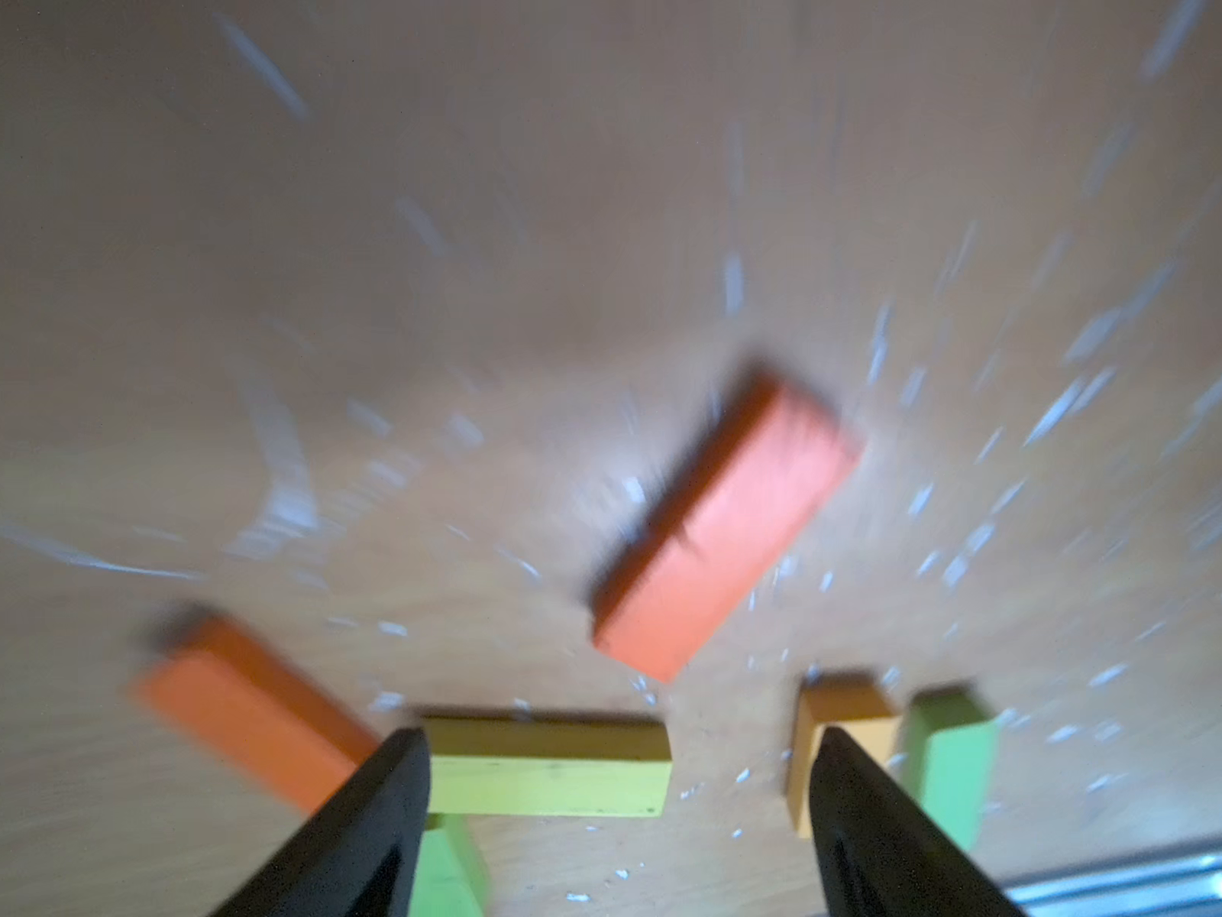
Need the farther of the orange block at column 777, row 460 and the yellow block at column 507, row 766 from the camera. the yellow block
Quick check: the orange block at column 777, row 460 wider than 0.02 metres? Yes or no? yes
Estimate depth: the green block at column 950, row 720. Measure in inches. approximately 7.2 inches
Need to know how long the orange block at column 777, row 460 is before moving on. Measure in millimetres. approximately 88 millimetres
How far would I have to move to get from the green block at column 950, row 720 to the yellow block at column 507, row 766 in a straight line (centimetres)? approximately 15.6 centimetres
